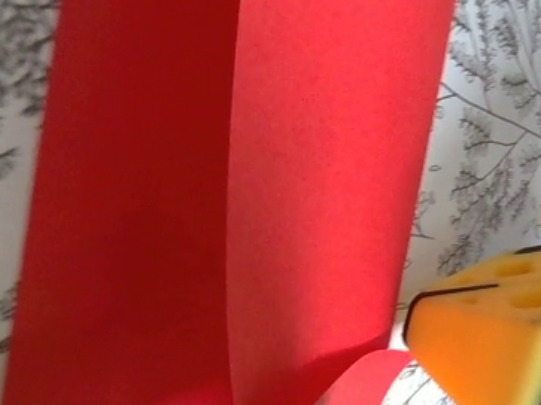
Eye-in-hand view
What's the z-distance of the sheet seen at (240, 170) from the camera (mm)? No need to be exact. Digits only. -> 106
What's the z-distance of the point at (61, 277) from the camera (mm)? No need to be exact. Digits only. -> 92
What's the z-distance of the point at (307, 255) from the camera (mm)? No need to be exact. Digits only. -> 115
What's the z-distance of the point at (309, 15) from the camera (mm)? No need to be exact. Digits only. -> 111
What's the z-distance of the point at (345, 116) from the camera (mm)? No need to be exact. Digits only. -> 119
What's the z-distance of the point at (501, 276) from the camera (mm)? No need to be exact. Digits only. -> 147
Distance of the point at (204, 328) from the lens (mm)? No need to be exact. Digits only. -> 104
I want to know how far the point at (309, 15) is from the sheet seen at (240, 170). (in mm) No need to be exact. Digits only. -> 32
